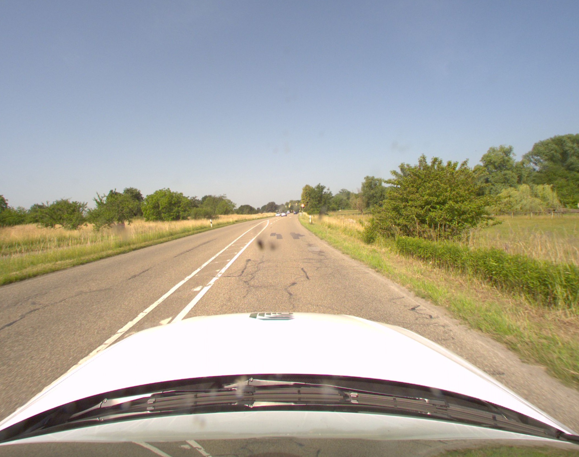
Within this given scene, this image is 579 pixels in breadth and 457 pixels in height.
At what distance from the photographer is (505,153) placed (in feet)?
259

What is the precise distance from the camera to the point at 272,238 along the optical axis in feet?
51.1

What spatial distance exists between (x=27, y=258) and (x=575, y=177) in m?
121

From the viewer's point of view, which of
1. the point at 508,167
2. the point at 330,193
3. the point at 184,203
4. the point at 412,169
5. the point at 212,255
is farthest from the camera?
the point at 508,167

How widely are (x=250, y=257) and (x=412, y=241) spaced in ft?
17.5

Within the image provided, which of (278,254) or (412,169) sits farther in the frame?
(412,169)

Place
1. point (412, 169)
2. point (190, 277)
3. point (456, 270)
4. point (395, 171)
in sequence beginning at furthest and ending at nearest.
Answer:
point (395, 171)
point (412, 169)
point (456, 270)
point (190, 277)

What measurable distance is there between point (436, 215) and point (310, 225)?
1505cm

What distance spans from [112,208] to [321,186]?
32.6 m

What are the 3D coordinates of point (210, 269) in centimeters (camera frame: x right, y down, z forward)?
(-214, 109, 711)

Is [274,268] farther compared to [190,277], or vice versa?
[274,268]

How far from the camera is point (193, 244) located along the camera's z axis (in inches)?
517

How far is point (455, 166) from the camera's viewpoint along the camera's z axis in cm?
1046

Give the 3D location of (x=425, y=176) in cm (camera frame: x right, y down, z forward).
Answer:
(527, -204, 1088)

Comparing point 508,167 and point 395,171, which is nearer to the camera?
point 395,171

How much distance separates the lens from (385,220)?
1053 centimetres

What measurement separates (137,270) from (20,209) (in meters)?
95.3

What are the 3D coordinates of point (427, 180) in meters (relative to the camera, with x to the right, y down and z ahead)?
(5.37, -1.88, 10.91)

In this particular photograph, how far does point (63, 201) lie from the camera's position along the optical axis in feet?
92.0

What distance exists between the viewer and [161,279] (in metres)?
6.15

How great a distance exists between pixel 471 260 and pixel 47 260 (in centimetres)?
1361

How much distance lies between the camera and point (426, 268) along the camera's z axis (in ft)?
24.9

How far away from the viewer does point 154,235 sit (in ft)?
60.1
